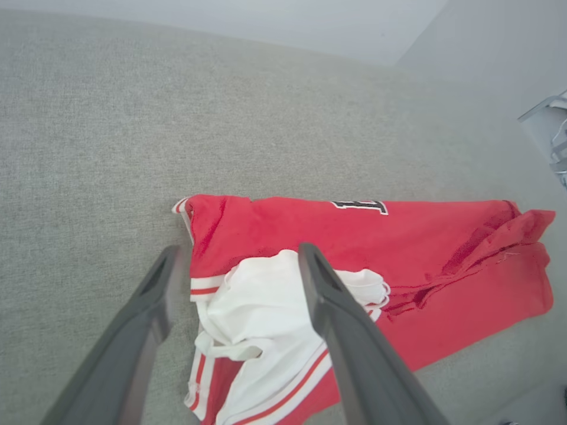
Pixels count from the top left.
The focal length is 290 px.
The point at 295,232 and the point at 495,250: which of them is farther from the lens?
point at 495,250
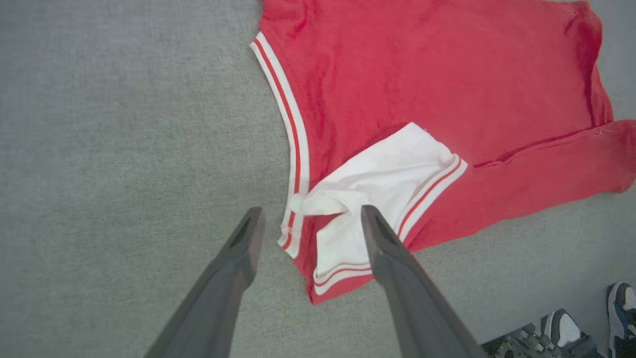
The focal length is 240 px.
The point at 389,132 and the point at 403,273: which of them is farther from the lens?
point at 389,132
